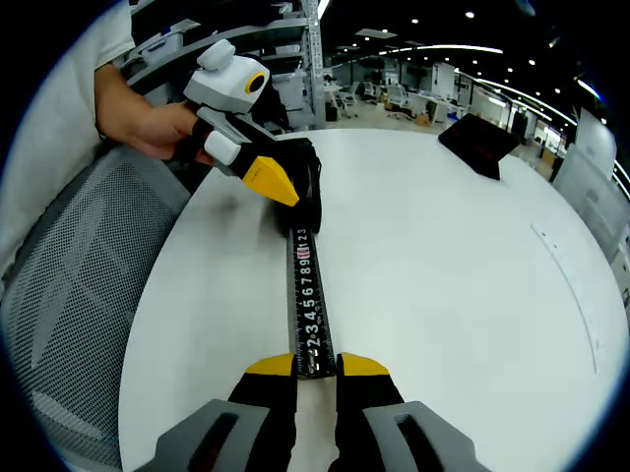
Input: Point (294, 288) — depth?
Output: 150 mm.
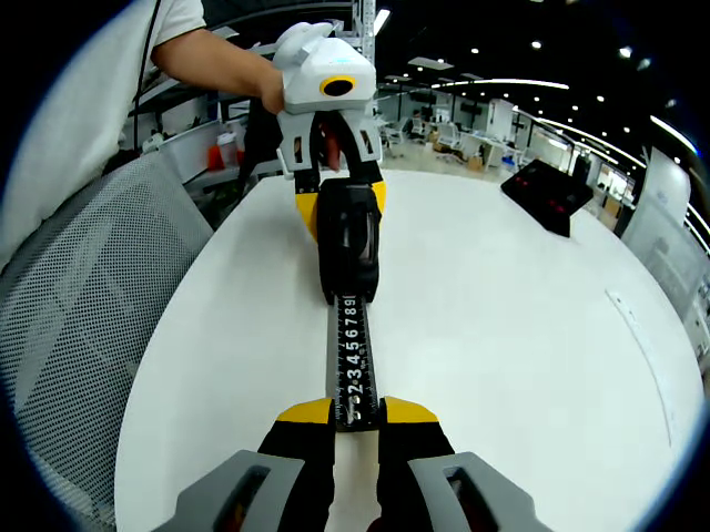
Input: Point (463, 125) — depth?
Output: 4073 mm.
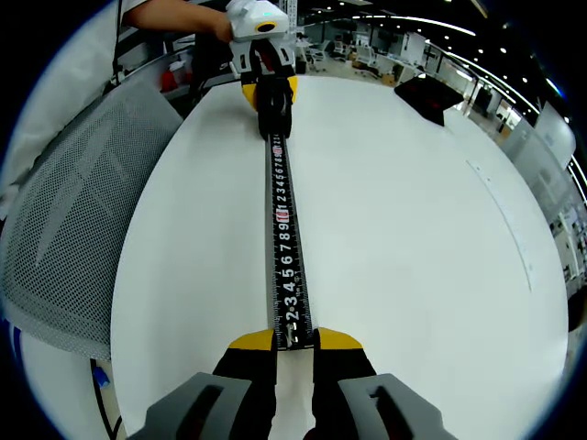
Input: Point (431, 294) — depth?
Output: 139 mm.
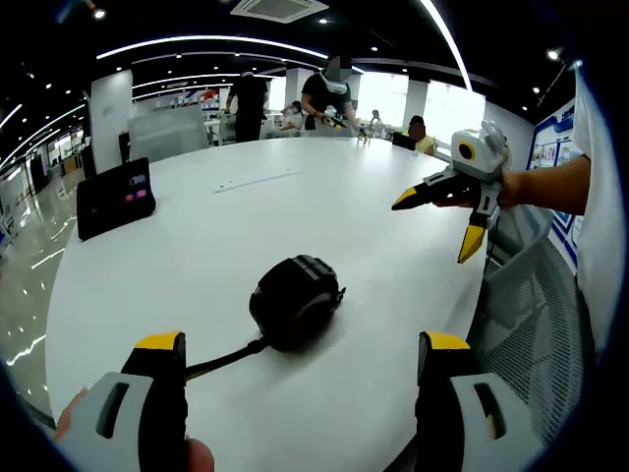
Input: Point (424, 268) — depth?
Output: 314 mm.
